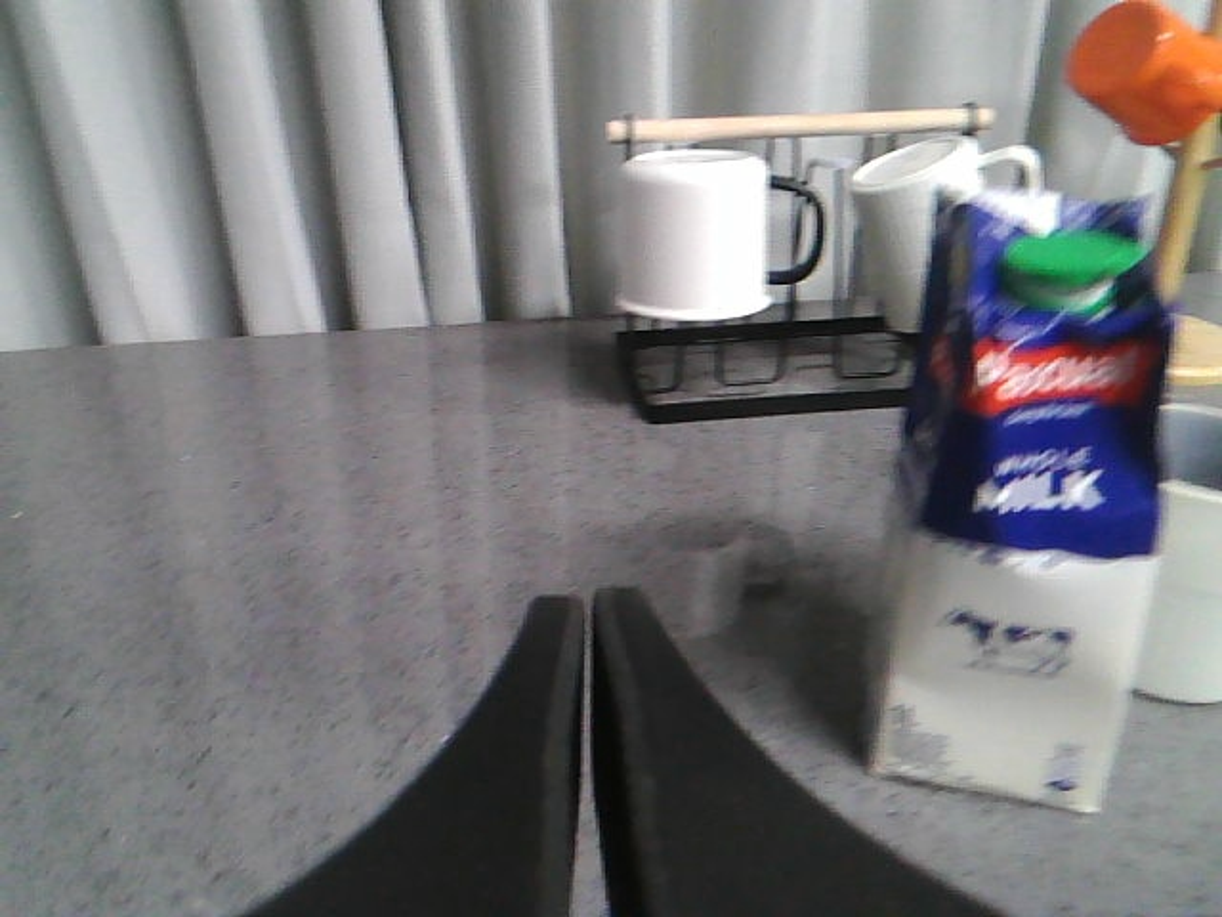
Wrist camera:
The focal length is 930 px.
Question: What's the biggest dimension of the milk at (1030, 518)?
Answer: 7.8 inches

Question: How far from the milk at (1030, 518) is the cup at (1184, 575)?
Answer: 4.9 inches

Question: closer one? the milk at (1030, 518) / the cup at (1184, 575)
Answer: The milk

